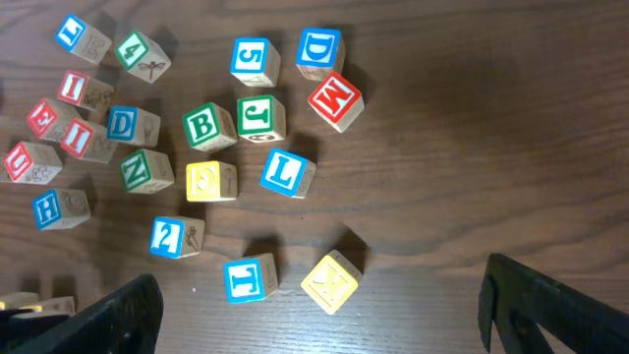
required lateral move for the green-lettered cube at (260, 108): Left
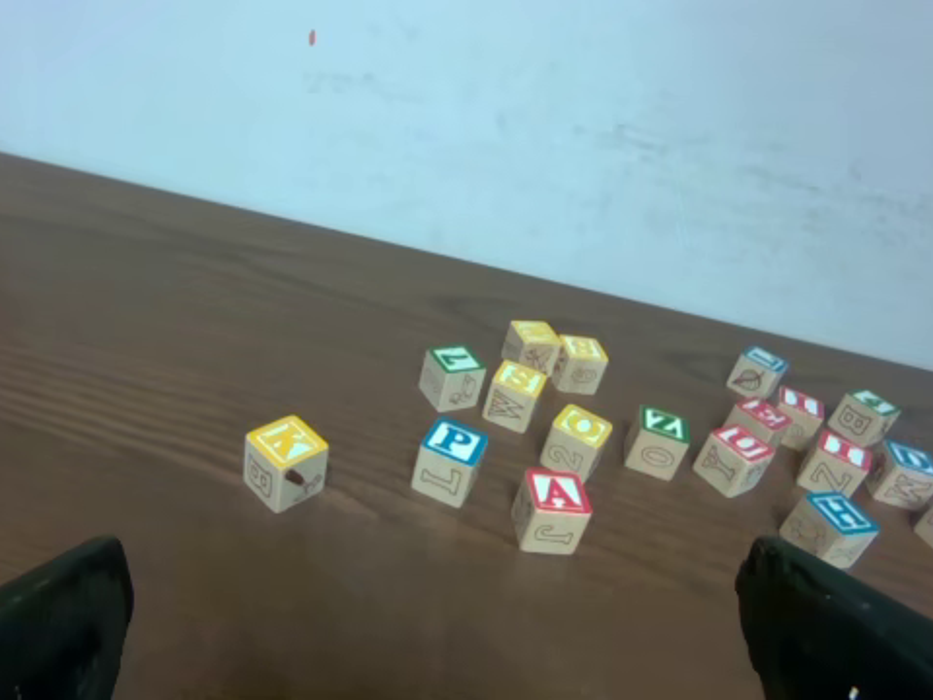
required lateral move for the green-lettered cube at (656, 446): Right
